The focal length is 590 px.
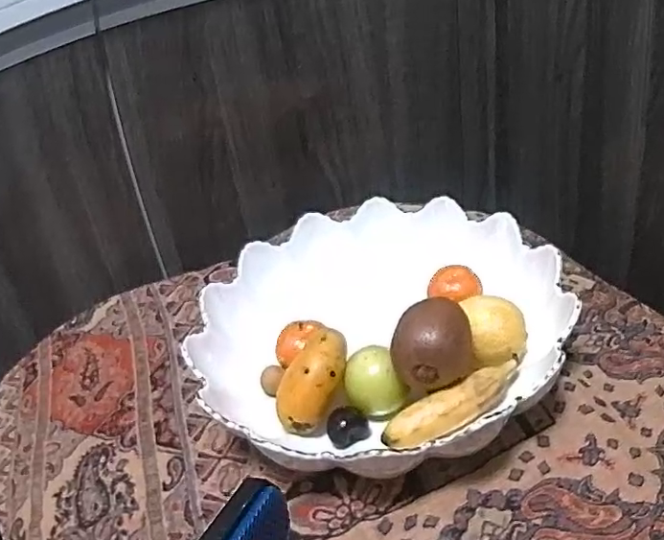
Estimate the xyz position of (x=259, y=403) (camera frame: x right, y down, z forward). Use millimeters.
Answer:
(-56, 95, 426)

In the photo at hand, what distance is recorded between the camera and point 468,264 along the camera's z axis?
0.50m

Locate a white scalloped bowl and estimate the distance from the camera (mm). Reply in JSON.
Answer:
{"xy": [346, 250], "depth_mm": 533}

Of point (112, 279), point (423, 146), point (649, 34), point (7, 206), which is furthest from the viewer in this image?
point (423, 146)

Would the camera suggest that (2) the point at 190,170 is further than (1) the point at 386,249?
Yes

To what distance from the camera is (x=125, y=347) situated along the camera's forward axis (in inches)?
21.28

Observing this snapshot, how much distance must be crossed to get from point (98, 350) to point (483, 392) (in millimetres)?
373

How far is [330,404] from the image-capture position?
15.86 inches

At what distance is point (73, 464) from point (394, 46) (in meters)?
0.53

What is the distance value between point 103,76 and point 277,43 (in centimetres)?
18.7

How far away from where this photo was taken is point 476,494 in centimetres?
34.5

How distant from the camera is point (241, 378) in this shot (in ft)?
1.44

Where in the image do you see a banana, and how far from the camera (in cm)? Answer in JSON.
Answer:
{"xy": [449, 409], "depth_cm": 36.1}

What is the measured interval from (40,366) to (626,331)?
1.785 ft

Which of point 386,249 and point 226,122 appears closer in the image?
point 386,249

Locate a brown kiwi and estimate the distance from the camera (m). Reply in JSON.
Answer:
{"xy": [431, 341], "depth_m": 0.358}

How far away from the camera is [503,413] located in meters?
0.32

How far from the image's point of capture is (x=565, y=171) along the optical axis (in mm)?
605

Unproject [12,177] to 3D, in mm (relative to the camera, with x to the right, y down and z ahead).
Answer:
(-353, -101, 568)

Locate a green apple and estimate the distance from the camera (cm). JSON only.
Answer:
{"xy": [375, 378], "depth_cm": 39.2}

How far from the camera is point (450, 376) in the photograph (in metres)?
0.36

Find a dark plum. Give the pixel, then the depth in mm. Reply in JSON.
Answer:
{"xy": [346, 425], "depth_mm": 383}

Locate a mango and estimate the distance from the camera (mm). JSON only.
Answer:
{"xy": [309, 386], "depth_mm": 383}
